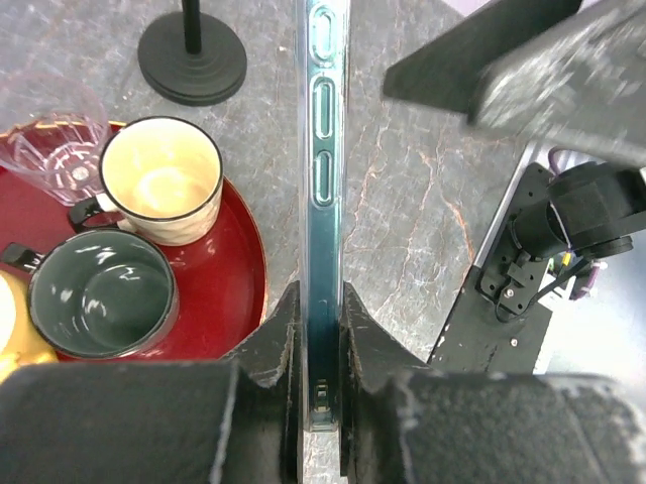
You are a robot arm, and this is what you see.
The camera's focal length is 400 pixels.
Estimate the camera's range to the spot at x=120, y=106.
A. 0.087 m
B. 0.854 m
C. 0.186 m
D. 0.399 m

D

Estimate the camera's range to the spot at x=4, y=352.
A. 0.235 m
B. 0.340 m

A

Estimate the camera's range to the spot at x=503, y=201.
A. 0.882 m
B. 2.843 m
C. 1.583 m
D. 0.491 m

D

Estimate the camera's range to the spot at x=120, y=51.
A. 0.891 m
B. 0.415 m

B

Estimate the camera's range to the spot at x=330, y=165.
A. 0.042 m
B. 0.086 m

B

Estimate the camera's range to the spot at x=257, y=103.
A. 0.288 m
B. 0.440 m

B

